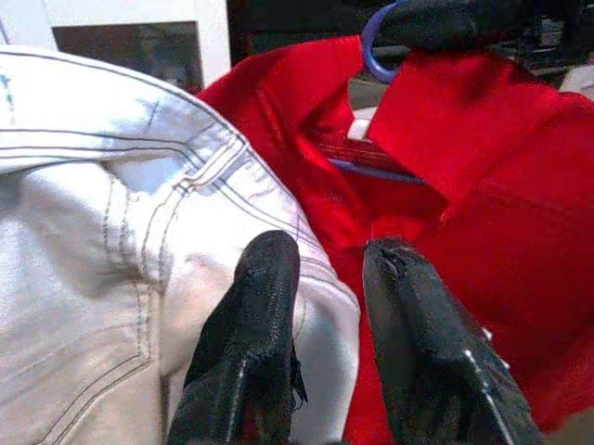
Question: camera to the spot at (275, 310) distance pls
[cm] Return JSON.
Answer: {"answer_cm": 6.8}

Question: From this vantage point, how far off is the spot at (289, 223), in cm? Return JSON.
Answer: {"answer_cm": 22.5}

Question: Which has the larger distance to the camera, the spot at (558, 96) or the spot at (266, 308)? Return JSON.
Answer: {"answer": "spot at (558, 96)"}

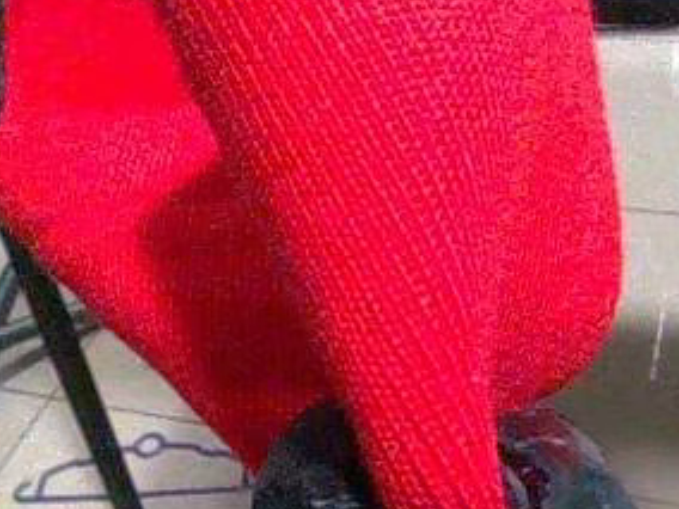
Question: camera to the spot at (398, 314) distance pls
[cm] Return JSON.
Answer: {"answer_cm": 6.5}

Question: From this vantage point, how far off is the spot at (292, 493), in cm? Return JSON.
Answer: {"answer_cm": 6.7}

